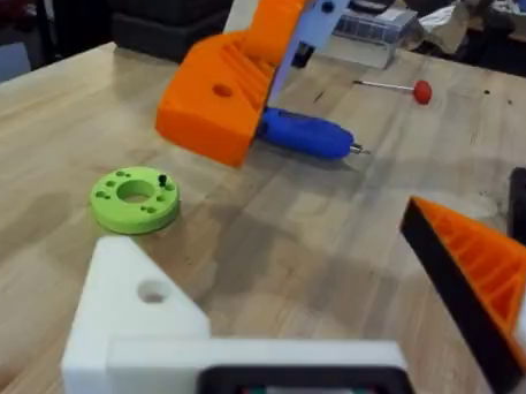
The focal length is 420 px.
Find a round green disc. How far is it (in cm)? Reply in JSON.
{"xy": [134, 198], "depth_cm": 44.3}
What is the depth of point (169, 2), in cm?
69.9
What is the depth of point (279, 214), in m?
0.438
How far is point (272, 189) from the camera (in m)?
0.474
